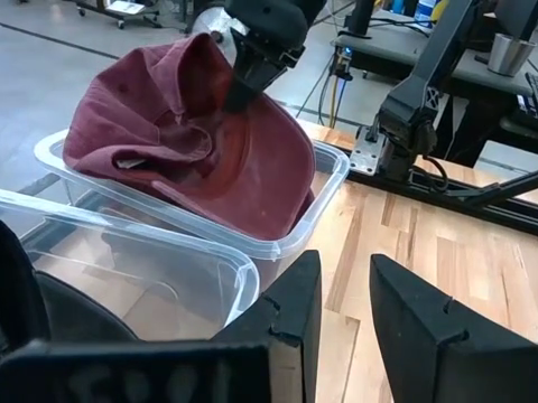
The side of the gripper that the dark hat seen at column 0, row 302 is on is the left.
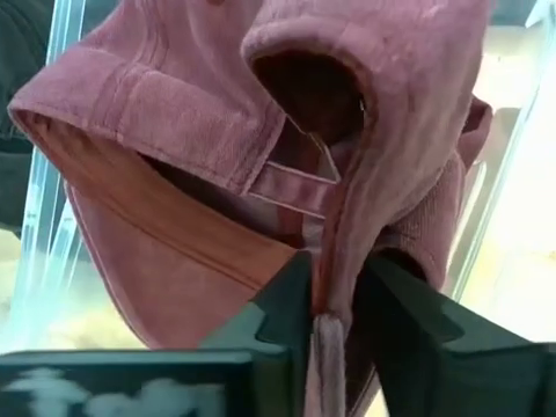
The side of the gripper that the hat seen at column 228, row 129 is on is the left.
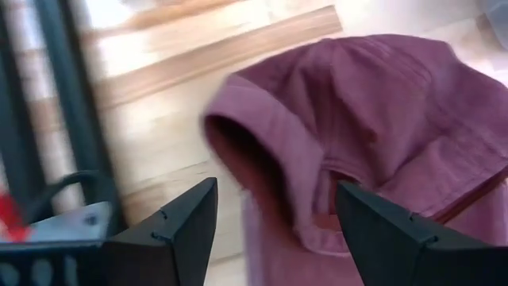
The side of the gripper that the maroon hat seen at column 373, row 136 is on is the right.
